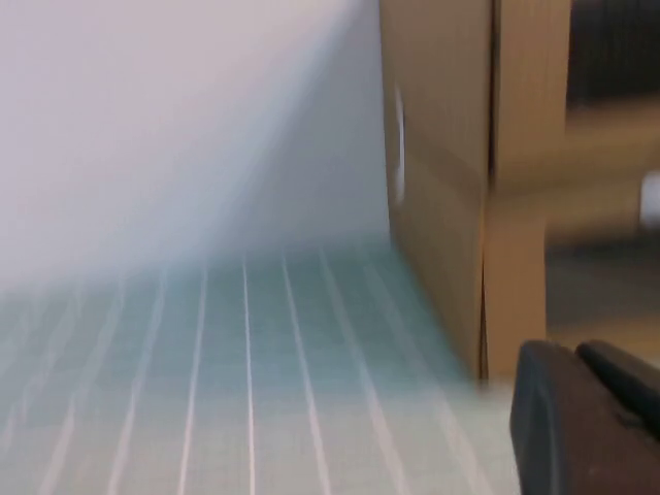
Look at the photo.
For this image, is the surface at (545, 402) less than 6 cm away from the camera? (yes/no)

No.

Estimate the camera's range to the surface at (202, 182). [cm] Use a full sentence.

The estimated depth of the surface at (202, 182) from the camera is 67.9 cm.

Say the depth of the surface at (293, 156). [cm] Use a full sentence.

The estimated depth of the surface at (293, 156) from the camera is 68.2 cm.

The surface at (141, 128) vs the surface at (418, 338): is the first one farther from the camera? (yes/no)

Yes.

From where this photo was taken, how far away is the surface at (436, 436)? [cm] Use a full sentence.

The surface at (436, 436) has a depth from the camera of 40.4 cm.

What is the direct line distance between the surface at (141, 128) and the surface at (545, 402)? [cm] Use a full sentence.

Between the surface at (141, 128) and the surface at (545, 402), the distance is 62.3 cm.

Distance between the surface at (202, 182) and the surface at (436, 436) please
[cm] Use a full sentence.

The 3D distance between the surface at (202, 182) and the surface at (436, 436) comes to 39.5 cm.

At what distance from the camera does the surface at (595, 397) appear? [cm] Use a full sentence.

The surface at (595, 397) appears at a camera distance of 8.9 cm.

